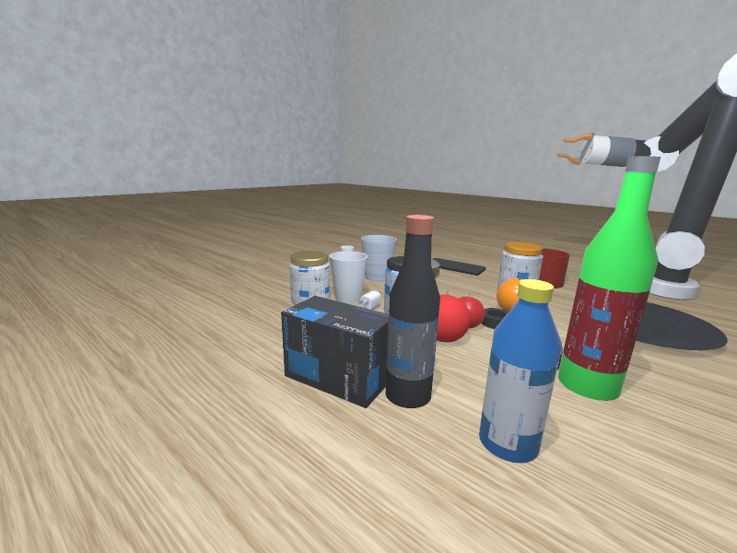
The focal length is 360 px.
How much further from the camera does the phone at (460, 266) appear to be than the spot at pixel (380, 419)? Reply in plain English.
Answer: The phone at (460, 266) is 584 mm farther back.
How much further from the camera does the cup at (348, 275) appear to be than the bottle at (520, 376)? Reply in plain English.
Answer: The cup at (348, 275) is 393 mm farther back.
How much further from the camera does the spot at pixel (662, 222) appear to be than the spot at pixel (730, 511)? Reply in plain English.
Answer: The spot at pixel (662, 222) is 1586 mm farther back.
How much further from the camera does the spot at pixel (530, 205) appear to be than the spot at pixel (731, 378)? Reply in plain English.
Answer: The spot at pixel (530, 205) is 1935 mm farther back.
What's the depth of the spot at pixel (338, 493) in this frame? Reply in plain English.
Answer: Around 334 mm.
camera to the spot at pixel (15, 456) distance pls
Reply in plain English.
Answer: 365 mm, roughly.
What is the true 3D distance from the spot at pixel (731, 378) to the cup at (348, 275)? Reply in plain English.
Answer: Approximately 623 mm.
